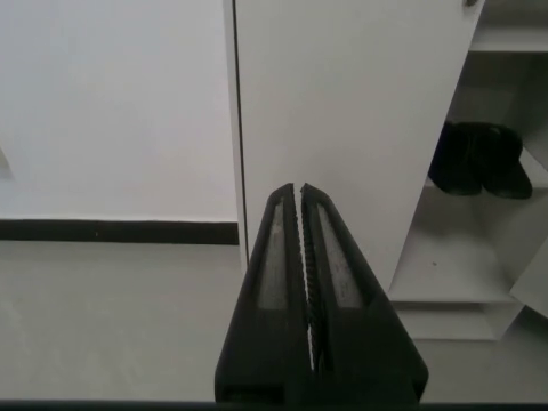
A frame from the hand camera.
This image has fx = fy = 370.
is the black slippers at (481, 160) closer than 40 cm to the camera
Answer yes or no. No
Okay, the spot at pixel (53, 46) versus the spot at pixel (0, 152): which one's closer to the camera? The spot at pixel (53, 46)
Which of the spot at pixel (473, 198) and the spot at pixel (158, 24) is the camera farther from? The spot at pixel (473, 198)
Tell me the distance from the viewpoint to the spot at pixel (420, 341). Answer in cm. Round it. Approximately 71 cm
Does the spot at pixel (130, 380) sit beyond the 40 cm mark from the camera? Answer yes or no. Yes
